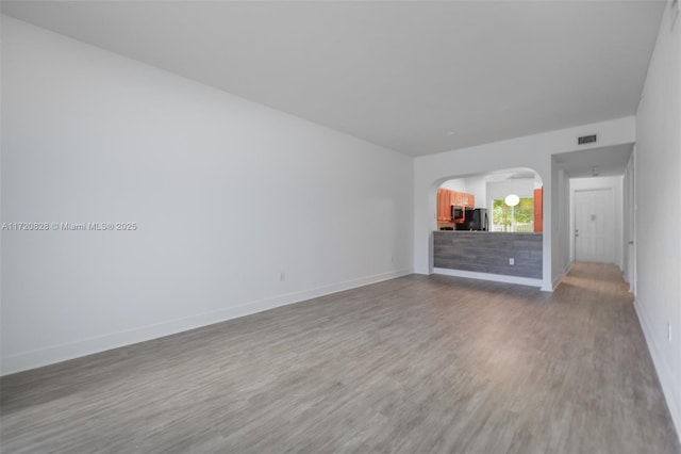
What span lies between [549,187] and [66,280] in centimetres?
640

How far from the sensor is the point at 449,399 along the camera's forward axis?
1886mm

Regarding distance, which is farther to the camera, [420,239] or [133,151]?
[420,239]

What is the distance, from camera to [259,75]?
3.05m

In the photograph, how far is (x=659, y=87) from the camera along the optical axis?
235 cm

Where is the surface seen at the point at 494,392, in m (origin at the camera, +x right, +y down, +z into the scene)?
(1.04, 1.12, 1.95)

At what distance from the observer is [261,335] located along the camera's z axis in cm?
299

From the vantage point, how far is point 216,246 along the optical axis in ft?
11.0

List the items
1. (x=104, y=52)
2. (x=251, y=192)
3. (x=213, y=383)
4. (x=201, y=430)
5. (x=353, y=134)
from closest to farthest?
(x=201, y=430) → (x=213, y=383) → (x=104, y=52) → (x=251, y=192) → (x=353, y=134)

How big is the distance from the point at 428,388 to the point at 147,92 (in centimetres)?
363

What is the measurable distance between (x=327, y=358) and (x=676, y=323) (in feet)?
7.64

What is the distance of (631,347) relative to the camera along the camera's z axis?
2.64 meters

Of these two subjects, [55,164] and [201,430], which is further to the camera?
[55,164]

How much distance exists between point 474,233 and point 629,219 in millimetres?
2690

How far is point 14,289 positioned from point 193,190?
1573 millimetres

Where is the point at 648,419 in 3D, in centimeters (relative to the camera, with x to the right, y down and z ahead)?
(180, 112, 168)

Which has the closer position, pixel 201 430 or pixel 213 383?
pixel 201 430

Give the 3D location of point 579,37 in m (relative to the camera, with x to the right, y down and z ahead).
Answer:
(1.98, -1.57, 2.38)

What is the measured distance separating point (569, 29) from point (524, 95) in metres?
1.22

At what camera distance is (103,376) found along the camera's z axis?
7.18ft

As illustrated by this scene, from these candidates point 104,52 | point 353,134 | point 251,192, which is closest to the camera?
point 104,52

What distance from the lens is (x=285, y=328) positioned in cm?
317

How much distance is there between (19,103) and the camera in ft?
7.36
